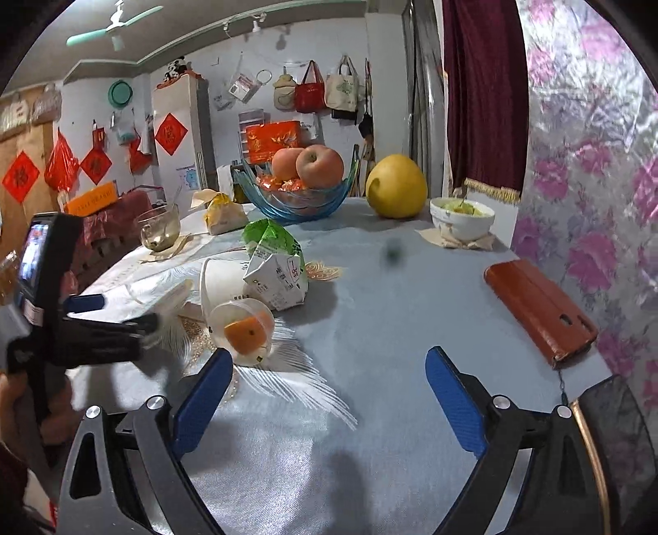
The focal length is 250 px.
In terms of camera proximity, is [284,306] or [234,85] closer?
[284,306]

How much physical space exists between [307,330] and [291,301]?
0.038 m

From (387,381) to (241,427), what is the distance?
0.344 ft

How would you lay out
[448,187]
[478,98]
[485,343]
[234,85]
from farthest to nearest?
[234,85] → [448,187] → [478,98] → [485,343]

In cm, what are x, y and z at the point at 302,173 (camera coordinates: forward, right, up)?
(39.8, -4.8, 18.0)

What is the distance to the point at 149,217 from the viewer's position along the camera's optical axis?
0.423 meters

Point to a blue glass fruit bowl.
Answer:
(294, 202)

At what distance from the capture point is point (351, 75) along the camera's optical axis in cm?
168.1

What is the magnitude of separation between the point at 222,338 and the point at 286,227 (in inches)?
11.75

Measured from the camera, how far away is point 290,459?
4.65 inches

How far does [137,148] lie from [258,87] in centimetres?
148.6

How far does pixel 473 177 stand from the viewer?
76.0 cm

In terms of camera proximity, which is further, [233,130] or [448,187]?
[233,130]

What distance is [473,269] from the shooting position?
0.958 feet

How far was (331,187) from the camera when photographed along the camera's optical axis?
0.427 metres

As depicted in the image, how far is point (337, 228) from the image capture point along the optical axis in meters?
0.429

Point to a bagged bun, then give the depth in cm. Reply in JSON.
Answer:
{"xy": [222, 212], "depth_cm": 46.2}

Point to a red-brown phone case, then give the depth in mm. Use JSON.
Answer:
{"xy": [539, 307], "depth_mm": 187}

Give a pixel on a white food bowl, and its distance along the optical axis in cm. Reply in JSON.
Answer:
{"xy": [461, 218], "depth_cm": 32.5}

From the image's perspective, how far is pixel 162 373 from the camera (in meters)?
0.171

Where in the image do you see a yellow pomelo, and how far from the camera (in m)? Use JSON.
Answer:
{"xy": [395, 191], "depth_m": 0.432}

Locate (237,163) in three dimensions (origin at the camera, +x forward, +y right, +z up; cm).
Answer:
(221.6, -93.2, 116.6)

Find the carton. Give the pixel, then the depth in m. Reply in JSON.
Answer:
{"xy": [278, 264], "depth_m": 0.225}
